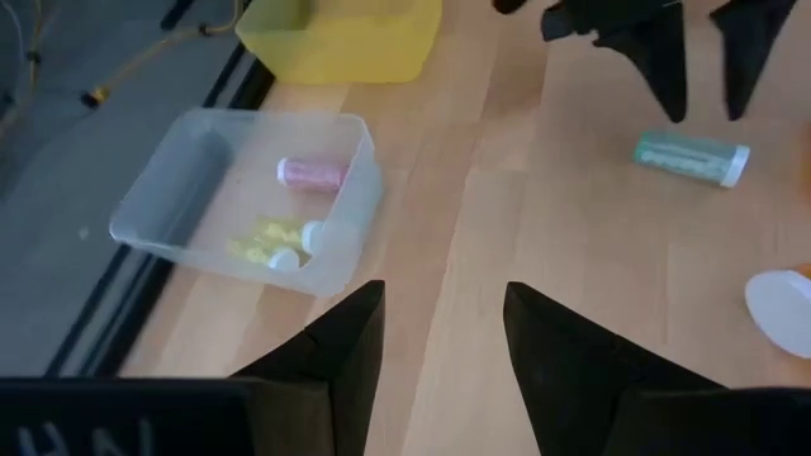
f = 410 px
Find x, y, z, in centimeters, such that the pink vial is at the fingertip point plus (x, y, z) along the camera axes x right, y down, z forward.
(-10.1, -6.8, 24.1)
